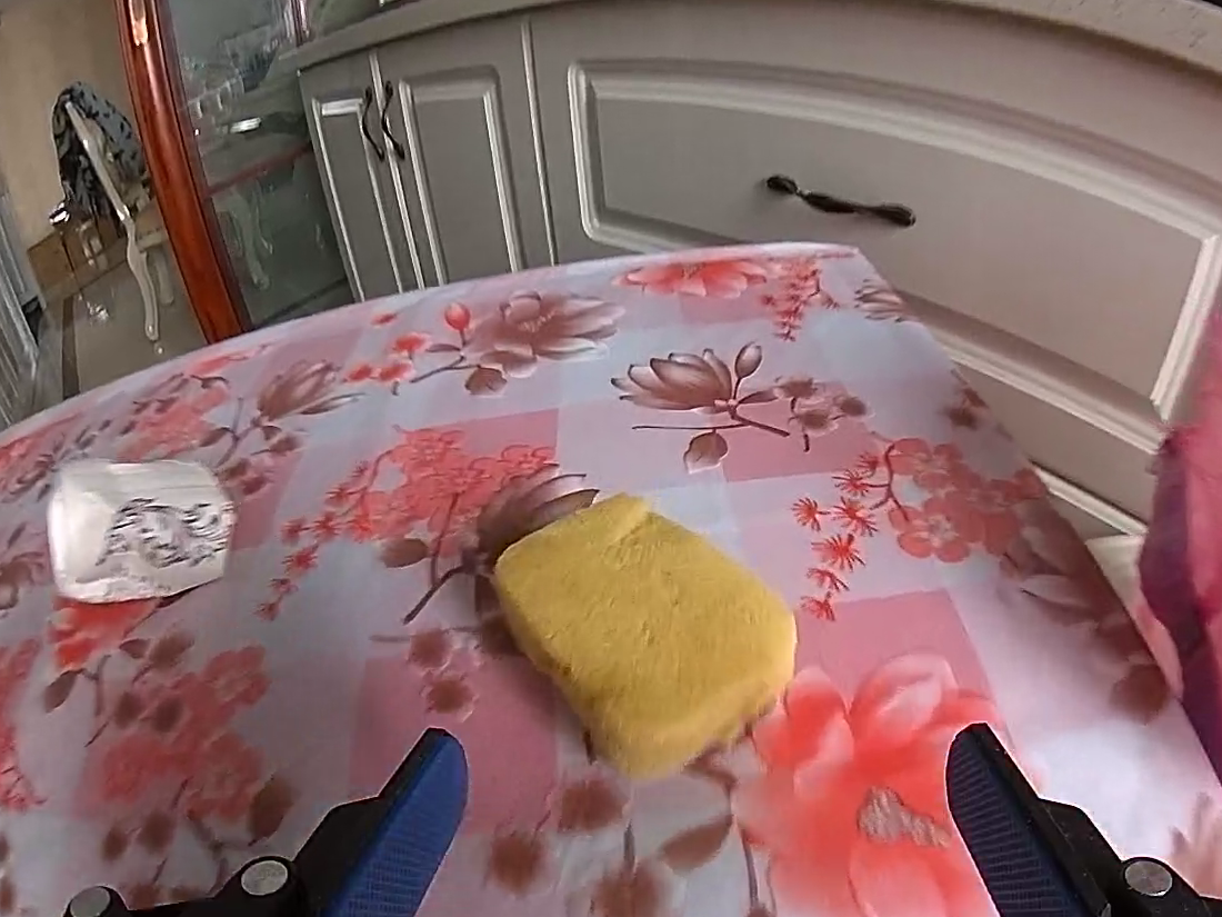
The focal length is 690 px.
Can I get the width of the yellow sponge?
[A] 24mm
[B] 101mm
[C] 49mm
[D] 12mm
[C] 49mm
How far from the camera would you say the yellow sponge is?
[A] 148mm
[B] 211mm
[A] 148mm
